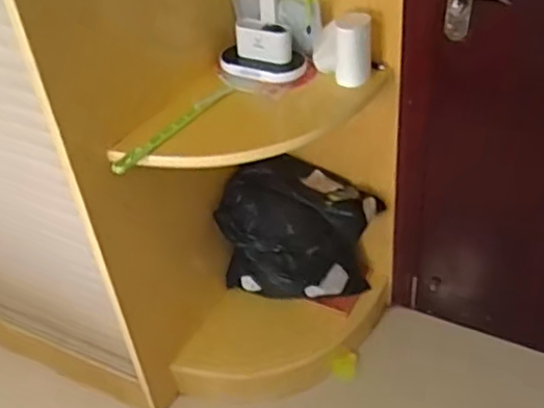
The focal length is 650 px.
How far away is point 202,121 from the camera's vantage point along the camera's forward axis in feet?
4.398

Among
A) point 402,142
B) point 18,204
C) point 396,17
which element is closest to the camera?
point 396,17

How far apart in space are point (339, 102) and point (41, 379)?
47.67 inches

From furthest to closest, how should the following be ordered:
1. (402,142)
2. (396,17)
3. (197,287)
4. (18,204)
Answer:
1. (18,204)
2. (197,287)
3. (402,142)
4. (396,17)

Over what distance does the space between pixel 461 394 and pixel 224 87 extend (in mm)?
955

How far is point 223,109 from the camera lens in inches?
52.68

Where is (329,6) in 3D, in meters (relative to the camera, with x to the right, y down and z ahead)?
(0.117, -0.402, 1.315)

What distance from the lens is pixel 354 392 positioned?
1.706 metres

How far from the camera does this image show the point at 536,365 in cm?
150.1

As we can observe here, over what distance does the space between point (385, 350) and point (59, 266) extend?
0.976 m

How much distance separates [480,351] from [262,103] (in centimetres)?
83.2

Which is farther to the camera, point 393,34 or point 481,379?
point 481,379

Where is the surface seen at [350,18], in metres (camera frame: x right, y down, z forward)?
(0.154, -0.367, 1.271)

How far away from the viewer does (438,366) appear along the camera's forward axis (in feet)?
5.386

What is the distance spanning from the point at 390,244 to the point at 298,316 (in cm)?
31.5

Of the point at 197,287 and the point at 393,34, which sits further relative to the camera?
the point at 197,287

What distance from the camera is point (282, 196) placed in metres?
1.538

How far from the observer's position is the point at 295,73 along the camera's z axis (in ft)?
4.498

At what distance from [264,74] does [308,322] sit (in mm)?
699

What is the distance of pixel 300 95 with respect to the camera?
136.6cm

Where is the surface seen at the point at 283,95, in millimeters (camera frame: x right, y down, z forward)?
(25, -229, 1362)

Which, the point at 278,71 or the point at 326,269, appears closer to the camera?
the point at 278,71

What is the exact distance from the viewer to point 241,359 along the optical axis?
1.720 meters
